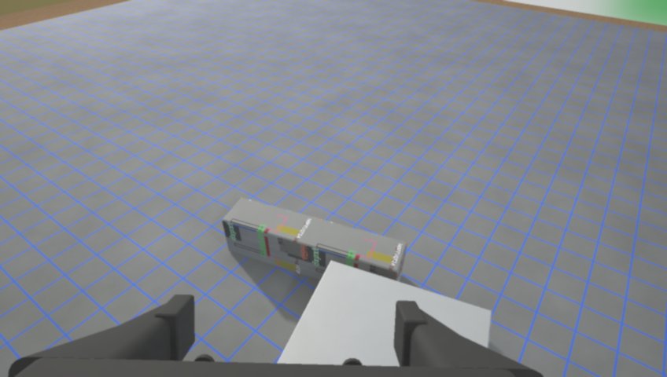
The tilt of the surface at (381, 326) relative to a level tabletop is 0 degrees.
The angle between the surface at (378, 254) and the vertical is 90 degrees.
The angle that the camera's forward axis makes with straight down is 51 degrees.
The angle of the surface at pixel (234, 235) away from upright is 0 degrees.
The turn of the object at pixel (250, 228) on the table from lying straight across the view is 21 degrees.
